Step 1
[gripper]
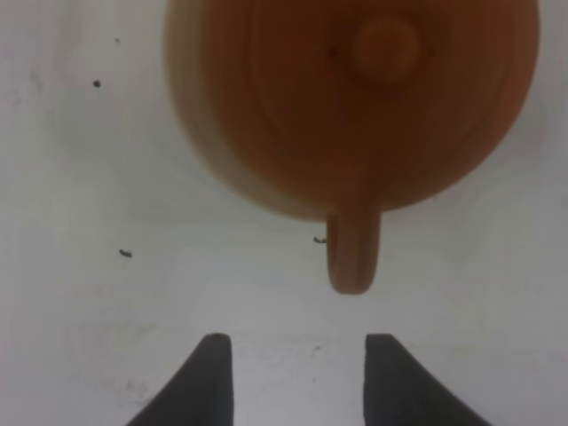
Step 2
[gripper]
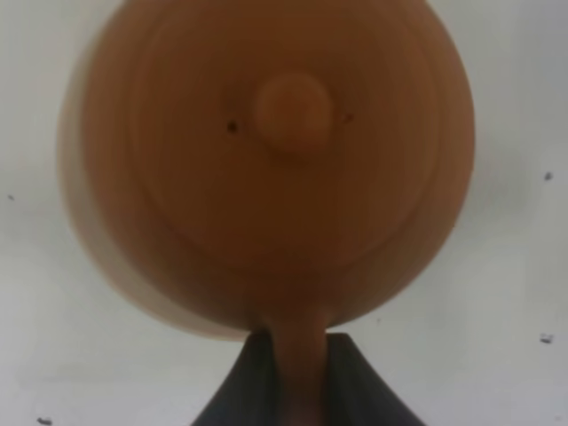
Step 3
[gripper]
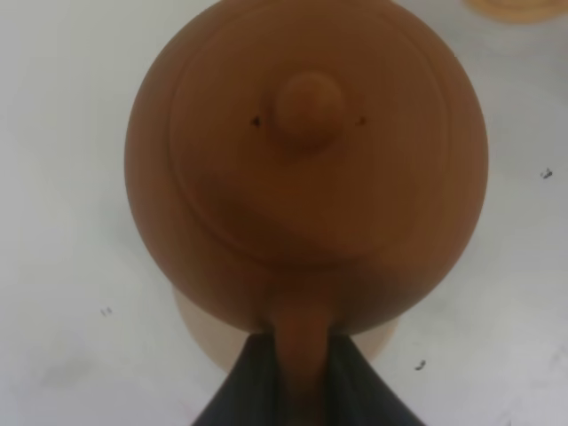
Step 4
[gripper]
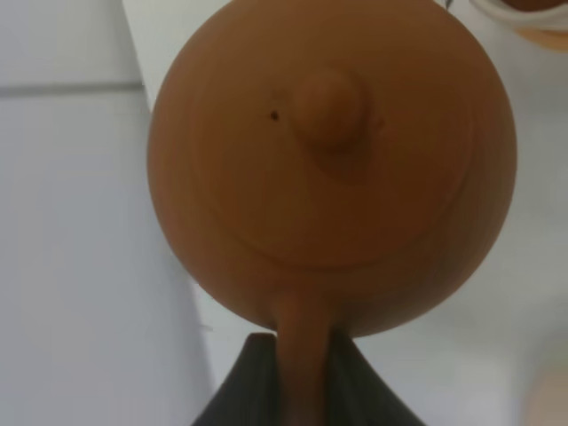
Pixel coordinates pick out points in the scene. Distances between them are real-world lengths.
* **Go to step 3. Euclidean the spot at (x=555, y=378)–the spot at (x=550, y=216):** 6.9cm
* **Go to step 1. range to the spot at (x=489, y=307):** 20.5cm
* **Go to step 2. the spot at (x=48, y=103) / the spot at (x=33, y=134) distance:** 1.0cm
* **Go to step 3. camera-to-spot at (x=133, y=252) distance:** 23.7cm
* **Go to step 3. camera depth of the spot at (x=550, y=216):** 22.7cm
